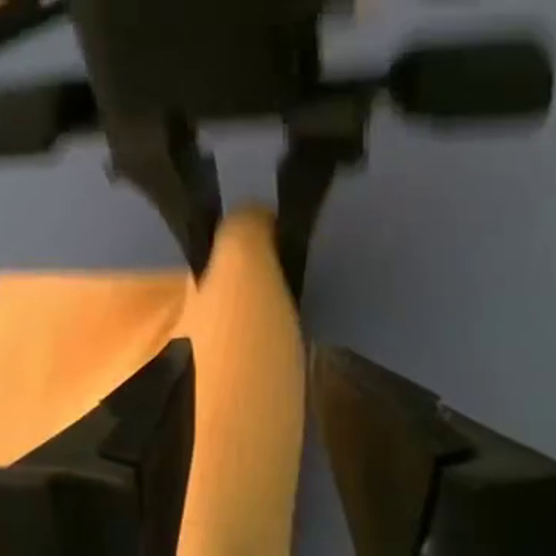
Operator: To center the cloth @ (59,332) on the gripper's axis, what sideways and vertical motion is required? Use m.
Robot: 0.095 m to the left; 0.063 m down
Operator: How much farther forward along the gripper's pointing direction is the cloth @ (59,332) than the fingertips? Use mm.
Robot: Around 152 mm
